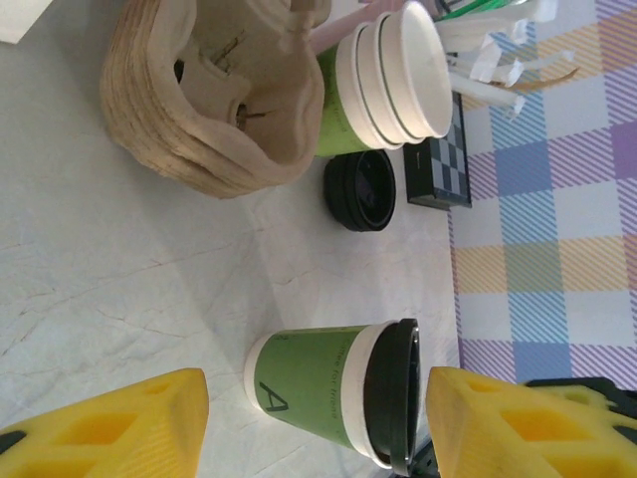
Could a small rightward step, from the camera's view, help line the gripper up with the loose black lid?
Yes.
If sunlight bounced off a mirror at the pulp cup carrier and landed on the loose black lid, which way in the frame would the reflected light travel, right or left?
Right.
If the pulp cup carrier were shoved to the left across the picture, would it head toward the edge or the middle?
The edge.
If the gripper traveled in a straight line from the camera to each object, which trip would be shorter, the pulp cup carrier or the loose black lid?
The pulp cup carrier.
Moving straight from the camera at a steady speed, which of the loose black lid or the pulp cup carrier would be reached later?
The loose black lid.
